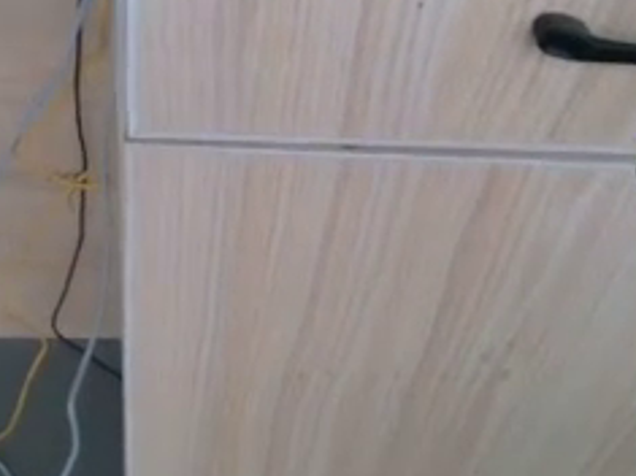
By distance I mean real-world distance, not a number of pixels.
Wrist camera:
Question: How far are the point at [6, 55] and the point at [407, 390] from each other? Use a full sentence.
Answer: Taking depth into account, the point at [6, 55] and the point at [407, 390] are 23.8 in apart.

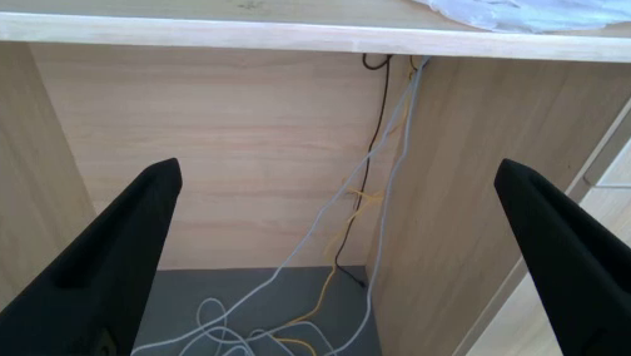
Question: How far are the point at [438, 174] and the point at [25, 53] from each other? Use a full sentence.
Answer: Taking depth into account, the point at [438, 174] and the point at [25, 53] are 30.5 in apart.

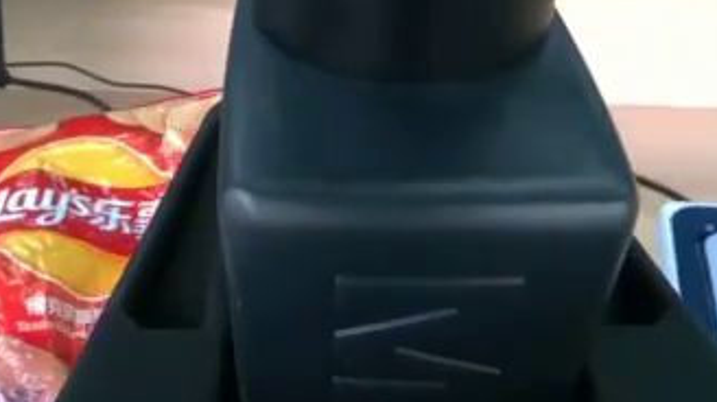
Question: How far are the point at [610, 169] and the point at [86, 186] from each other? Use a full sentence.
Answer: Taking depth into account, the point at [610, 169] and the point at [86, 186] are 10.2 in apart.

